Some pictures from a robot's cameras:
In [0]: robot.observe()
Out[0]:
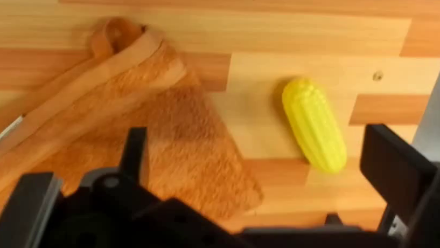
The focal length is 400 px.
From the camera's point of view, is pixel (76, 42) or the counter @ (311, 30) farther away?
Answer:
The counter @ (311, 30).
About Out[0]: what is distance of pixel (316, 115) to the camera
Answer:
About 30.0 centimetres.
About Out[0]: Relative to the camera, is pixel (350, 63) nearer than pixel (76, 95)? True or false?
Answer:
False.
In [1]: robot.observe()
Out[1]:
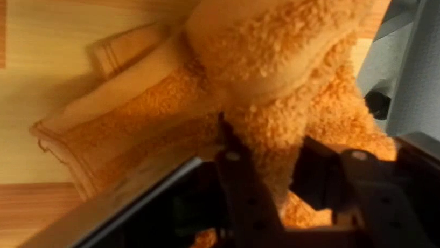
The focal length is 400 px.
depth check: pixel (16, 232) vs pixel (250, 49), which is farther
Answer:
Pixel (16, 232).
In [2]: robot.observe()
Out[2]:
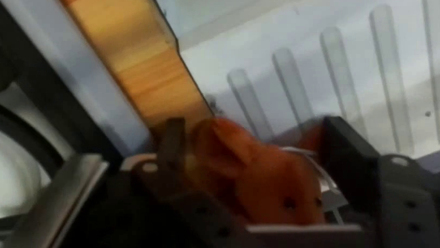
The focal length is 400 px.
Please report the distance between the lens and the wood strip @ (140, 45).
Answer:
About 13.6 centimetres.
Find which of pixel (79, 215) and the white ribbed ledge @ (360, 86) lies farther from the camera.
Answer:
The white ribbed ledge @ (360, 86).
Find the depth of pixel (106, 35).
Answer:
About 13.1 centimetres.
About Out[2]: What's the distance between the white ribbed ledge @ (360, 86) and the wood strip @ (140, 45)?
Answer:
About 8.9 centimetres.
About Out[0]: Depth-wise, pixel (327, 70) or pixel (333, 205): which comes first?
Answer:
Pixel (327, 70).
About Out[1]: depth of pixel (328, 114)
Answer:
About 15.4 centimetres.
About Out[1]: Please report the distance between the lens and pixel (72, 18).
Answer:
About 15.7 centimetres.
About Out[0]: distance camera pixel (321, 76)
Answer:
About 31.4 centimetres.
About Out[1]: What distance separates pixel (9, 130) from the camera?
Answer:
About 17.4 centimetres.
